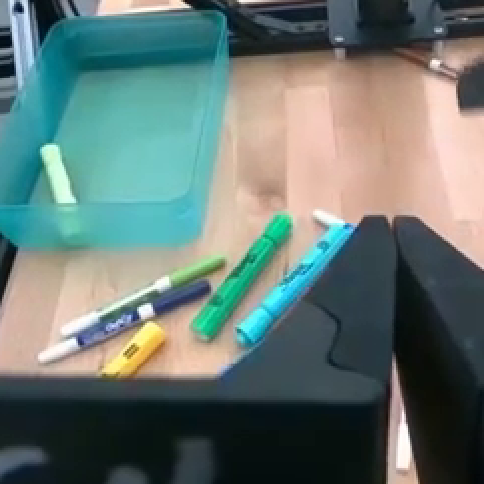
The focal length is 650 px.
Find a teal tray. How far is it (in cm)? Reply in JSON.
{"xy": [122, 94], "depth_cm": 69.1}
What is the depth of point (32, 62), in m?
0.659
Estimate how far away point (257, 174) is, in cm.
60.1
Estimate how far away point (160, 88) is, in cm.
69.2
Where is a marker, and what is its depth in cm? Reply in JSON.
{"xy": [206, 323], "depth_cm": 48.1}
